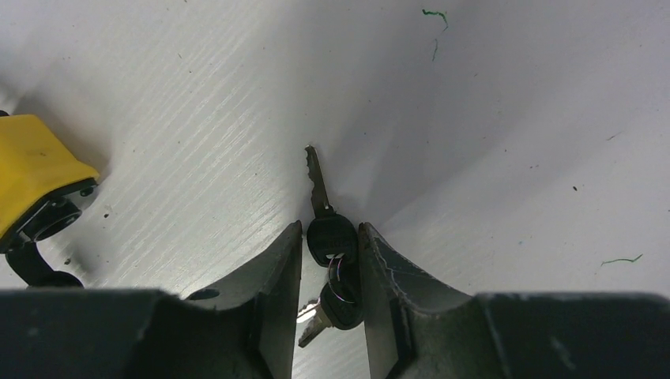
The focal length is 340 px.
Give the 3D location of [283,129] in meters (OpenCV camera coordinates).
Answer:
(-0.020, -0.025, 0.139)

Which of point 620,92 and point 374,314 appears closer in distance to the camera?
point 374,314

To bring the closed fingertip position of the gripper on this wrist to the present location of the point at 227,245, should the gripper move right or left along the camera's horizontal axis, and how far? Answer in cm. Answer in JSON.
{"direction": "left", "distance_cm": 4.7}

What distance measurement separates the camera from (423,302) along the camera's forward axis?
0.219 ft

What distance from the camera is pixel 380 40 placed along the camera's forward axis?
12.7 cm

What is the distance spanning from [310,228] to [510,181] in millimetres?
87

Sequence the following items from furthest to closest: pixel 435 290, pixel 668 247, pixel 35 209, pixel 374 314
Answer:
pixel 668 247 > pixel 35 209 > pixel 374 314 > pixel 435 290

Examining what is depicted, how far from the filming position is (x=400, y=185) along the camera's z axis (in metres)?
0.145

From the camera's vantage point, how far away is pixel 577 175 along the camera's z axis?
5.54 inches

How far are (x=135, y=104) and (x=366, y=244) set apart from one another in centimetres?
10.9

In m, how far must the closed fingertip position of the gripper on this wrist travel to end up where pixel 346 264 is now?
0.018

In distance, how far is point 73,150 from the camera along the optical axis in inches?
5.72

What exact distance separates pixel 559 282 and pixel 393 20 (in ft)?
0.452

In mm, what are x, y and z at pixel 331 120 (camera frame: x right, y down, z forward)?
(-1, -28, 137)

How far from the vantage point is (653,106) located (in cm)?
13.1

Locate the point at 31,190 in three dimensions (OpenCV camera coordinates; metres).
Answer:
(-0.108, 0.000, 0.121)

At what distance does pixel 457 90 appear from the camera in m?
0.132

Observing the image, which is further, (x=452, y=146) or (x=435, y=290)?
(x=452, y=146)

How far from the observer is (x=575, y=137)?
0.136 metres

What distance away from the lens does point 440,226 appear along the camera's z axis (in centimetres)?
15.0

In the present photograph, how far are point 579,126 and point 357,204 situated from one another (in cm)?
9.4

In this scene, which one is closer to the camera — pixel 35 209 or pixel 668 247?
pixel 35 209

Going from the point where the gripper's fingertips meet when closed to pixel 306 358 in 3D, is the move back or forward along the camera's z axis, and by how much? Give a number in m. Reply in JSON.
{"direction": "forward", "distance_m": 0.028}

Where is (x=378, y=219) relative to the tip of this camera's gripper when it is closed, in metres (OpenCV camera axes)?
(0.021, -0.004, 0.001)

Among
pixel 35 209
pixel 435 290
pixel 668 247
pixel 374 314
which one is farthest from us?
pixel 668 247

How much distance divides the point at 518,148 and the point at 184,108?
0.448 ft

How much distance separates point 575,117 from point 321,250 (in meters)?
0.116
